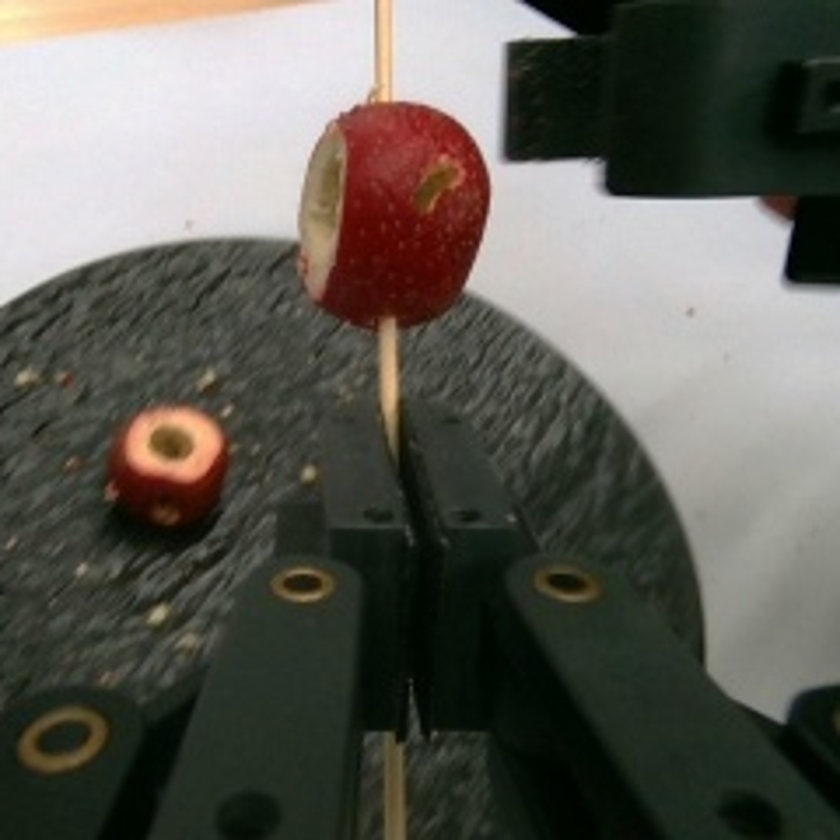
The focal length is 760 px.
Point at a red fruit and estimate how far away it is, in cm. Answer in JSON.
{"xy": [397, 194], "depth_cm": 8.5}
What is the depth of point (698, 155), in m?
0.095
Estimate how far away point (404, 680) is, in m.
0.079
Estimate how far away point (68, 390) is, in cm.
21.3
